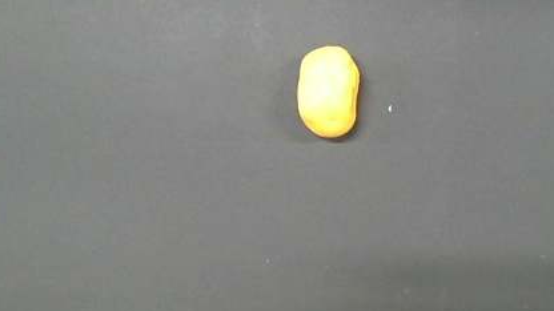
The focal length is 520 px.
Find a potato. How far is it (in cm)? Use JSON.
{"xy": [329, 92], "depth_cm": 51.1}
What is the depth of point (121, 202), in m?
0.585
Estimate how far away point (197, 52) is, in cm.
56.8
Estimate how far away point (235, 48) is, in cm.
56.6
